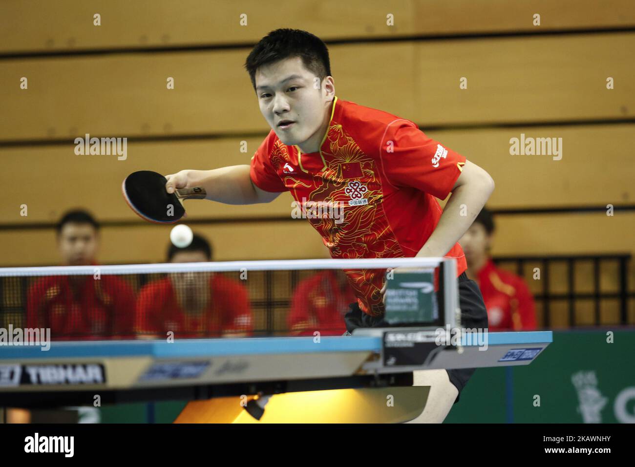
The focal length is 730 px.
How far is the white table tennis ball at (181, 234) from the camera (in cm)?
277.3
